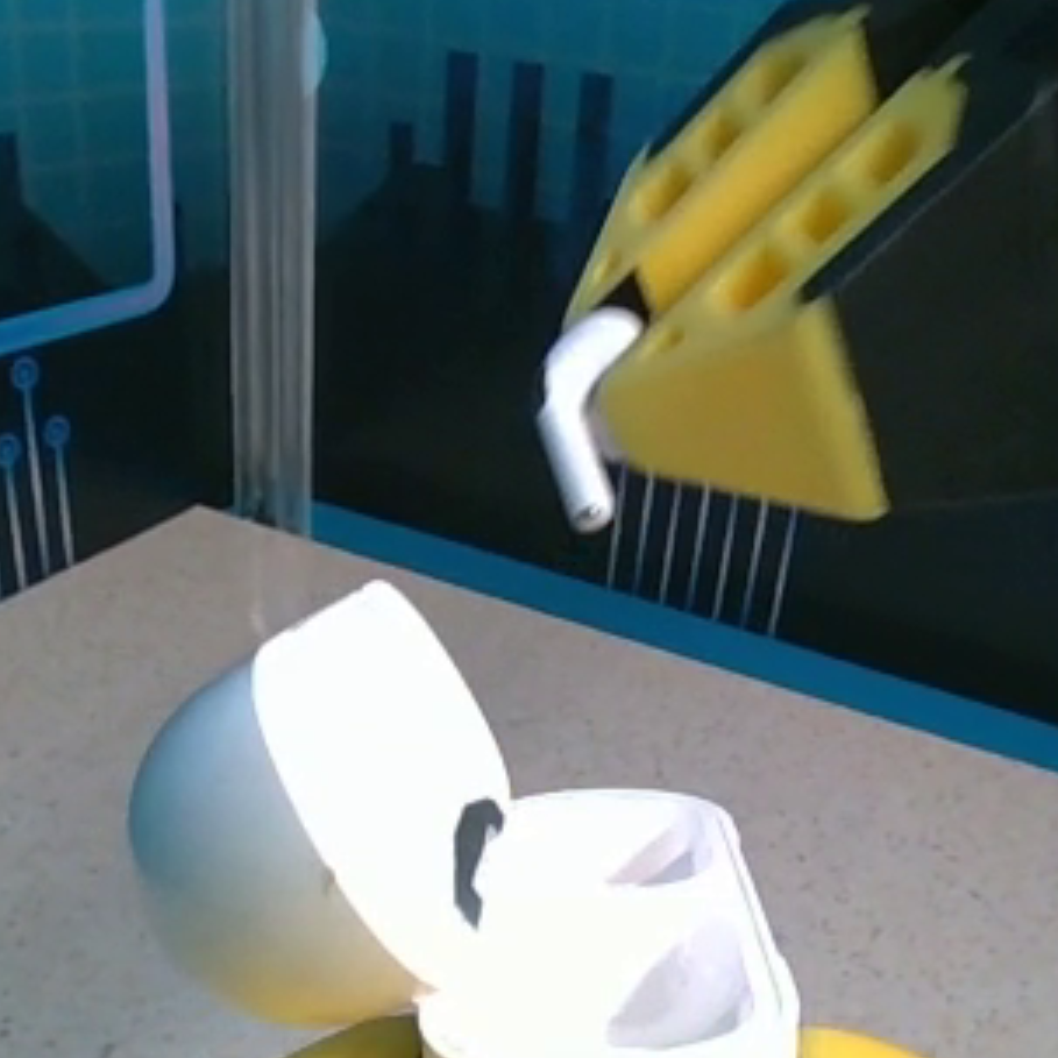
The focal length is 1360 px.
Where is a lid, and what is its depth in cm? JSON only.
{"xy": [316, 808], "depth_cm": 7.4}
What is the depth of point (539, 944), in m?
0.076
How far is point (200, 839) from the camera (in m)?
0.075
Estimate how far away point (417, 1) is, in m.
0.776
